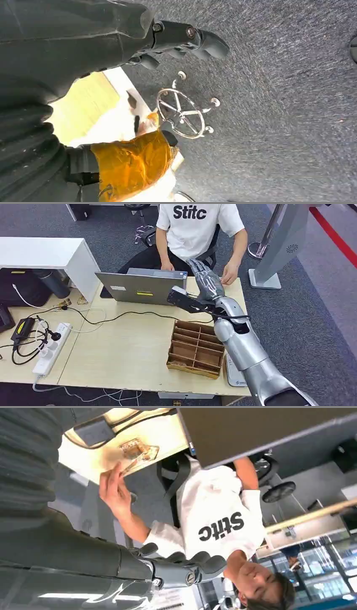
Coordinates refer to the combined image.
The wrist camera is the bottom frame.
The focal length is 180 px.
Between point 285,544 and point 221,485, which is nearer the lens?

point 221,485

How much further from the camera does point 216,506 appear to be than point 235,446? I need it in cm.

56.0 centimeters

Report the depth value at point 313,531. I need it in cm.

213.3 centimeters

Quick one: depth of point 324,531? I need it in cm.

209.1 centimeters

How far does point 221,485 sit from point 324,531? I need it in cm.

205.7 centimeters

